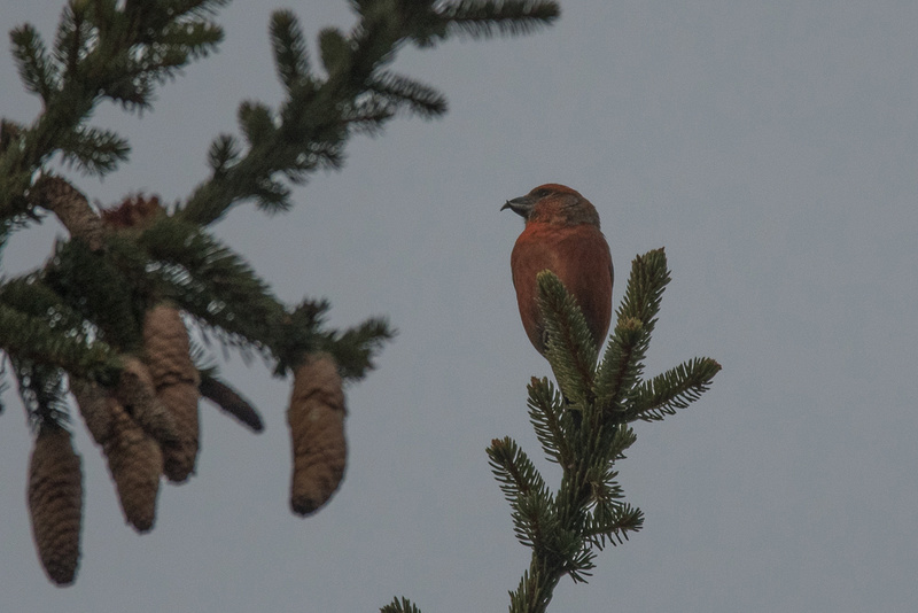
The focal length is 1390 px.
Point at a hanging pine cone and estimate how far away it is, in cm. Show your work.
Position in the image: (173, 385)
Edge pixels: (162, 304), (187, 476)
Size in pixels = √((187 − 162)² + (476 − 304)²) = 174 px
Physical size ≈ 11.5 cm
Distance = focal length × physical size / size in pixels = 1390 × 11.5 / 174 = 91.9 cm
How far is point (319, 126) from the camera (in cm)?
94.0
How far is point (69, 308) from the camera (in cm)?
94.6
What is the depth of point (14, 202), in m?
0.96
